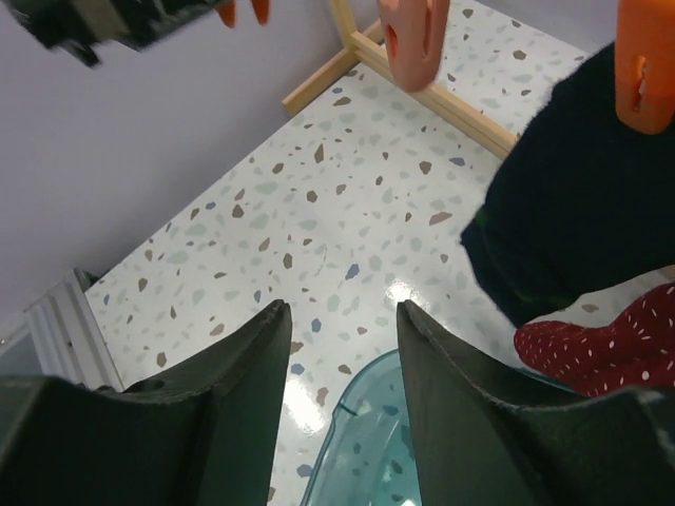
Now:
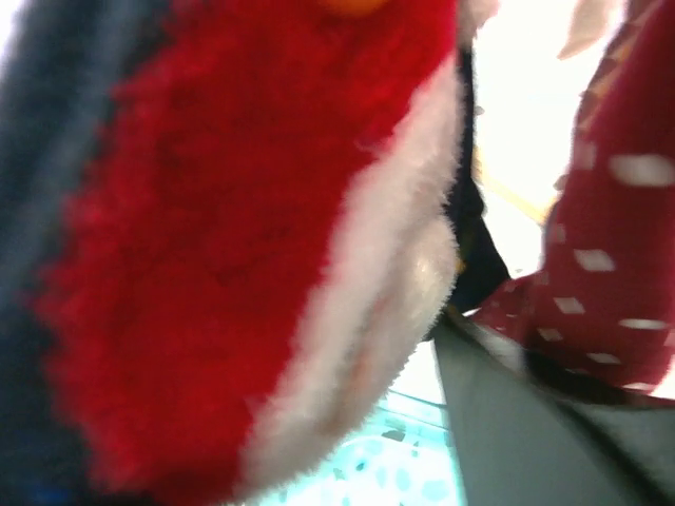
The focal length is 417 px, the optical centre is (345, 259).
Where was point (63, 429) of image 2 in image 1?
on the gripper
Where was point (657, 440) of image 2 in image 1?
on the gripper
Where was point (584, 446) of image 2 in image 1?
on the gripper
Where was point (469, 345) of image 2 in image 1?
on the gripper
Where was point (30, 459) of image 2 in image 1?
on the gripper
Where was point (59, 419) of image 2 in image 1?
on the gripper
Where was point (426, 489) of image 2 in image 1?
hidden
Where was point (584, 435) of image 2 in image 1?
on the gripper
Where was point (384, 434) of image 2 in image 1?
hidden
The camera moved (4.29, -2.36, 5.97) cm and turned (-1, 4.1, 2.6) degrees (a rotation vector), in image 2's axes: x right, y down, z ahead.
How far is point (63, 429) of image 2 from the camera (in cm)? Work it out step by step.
In image 1: it moves with the camera, so can't triangulate
Estimated depth ≈ 4.7 cm
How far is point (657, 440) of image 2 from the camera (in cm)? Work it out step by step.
In image 1: it moves with the camera, so can't triangulate
Estimated depth ≈ 4.2 cm
